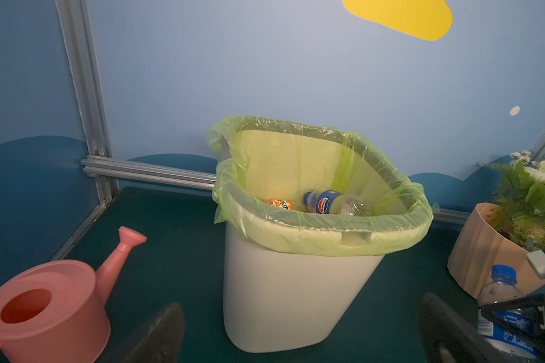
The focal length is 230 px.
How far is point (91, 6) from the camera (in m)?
0.43
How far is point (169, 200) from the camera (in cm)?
59.5
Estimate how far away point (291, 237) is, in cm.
20.4
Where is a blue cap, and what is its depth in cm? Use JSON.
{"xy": [503, 272], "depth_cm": 37.9}
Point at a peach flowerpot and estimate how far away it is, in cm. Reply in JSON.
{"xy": [482, 249], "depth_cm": 54.8}
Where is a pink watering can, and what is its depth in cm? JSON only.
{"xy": [45, 320], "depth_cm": 25.6}
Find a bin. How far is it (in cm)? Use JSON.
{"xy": [318, 250], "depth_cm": 21.8}
